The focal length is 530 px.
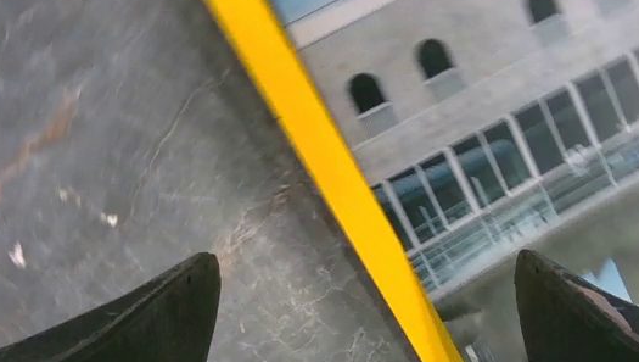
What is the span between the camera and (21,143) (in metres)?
0.259

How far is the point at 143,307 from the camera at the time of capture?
0.104 meters

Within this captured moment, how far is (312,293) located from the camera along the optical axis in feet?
0.919

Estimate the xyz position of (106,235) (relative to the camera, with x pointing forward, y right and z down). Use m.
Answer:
(0.270, -0.104, 0.027)

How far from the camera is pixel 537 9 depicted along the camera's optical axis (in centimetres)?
25.2

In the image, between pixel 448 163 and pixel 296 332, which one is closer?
pixel 448 163

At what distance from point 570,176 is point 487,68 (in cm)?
7.2

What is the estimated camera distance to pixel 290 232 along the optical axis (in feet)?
0.897

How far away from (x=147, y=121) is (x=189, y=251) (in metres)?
0.067

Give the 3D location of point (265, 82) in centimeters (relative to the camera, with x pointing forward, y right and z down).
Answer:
(23.7, -2.3, -4.3)

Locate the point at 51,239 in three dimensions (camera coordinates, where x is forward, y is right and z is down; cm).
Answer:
(26.9, -12.9, 2.9)

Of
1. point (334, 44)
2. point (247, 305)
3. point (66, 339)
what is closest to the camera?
point (66, 339)

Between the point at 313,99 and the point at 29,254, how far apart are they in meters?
0.159

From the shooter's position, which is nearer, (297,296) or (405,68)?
(405,68)

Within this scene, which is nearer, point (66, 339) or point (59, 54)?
point (66, 339)

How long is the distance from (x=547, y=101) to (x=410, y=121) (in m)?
0.072

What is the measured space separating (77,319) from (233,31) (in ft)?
0.528

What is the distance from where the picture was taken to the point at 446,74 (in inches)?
10.08

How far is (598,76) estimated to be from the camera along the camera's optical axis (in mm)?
259

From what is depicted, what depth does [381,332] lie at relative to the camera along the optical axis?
0.939ft

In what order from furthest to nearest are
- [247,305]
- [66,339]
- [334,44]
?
1. [247,305]
2. [334,44]
3. [66,339]

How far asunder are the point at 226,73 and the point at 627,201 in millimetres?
217

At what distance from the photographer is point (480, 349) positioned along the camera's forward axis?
252 millimetres
